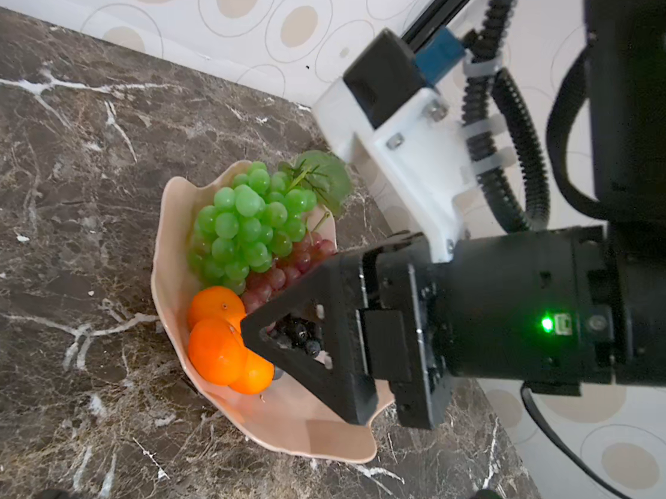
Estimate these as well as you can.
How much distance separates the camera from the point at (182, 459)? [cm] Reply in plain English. Close to 25.2 centimeters.
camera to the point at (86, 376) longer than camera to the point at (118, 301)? No
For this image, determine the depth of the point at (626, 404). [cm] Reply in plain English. About 59.1 centimeters from the camera.
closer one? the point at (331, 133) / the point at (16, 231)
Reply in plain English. The nearer one is the point at (331, 133).
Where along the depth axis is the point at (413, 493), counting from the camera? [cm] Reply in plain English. Estimated at 39.9 centimeters.
